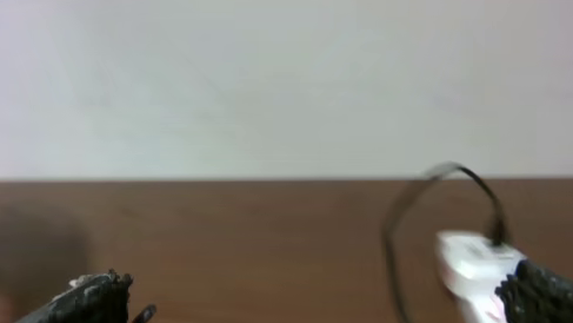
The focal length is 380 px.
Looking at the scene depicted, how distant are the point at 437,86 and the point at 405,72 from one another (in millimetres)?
54

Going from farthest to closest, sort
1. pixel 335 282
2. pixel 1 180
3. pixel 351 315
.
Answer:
pixel 1 180 → pixel 335 282 → pixel 351 315

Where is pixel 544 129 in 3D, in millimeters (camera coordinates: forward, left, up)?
(574, -404, 51)

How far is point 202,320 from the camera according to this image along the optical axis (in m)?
0.367

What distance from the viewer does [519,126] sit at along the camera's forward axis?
0.577 meters

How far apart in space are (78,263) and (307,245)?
27.4 centimetres

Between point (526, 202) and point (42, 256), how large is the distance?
2.129ft

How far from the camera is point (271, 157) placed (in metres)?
0.645

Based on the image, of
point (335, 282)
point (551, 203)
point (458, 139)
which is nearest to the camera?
point (335, 282)

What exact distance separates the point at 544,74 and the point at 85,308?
0.650 meters

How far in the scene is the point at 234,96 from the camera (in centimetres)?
61.2

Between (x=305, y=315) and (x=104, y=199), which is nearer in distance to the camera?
(x=305, y=315)

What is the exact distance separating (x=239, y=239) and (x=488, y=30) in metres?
0.457

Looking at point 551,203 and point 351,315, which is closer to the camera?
point 351,315

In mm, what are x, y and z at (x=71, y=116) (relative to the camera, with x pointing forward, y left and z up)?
(661, 362, 76)

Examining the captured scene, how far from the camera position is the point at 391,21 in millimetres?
547

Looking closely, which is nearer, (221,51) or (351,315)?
(351,315)

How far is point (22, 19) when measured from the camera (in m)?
0.611

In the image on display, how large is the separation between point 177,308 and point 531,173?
56.9 centimetres

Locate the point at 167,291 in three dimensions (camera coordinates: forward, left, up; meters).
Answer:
(0.409, 0.125, -0.137)

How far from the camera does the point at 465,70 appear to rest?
0.558m

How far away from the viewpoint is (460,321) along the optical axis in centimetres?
34.0

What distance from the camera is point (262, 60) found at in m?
0.587
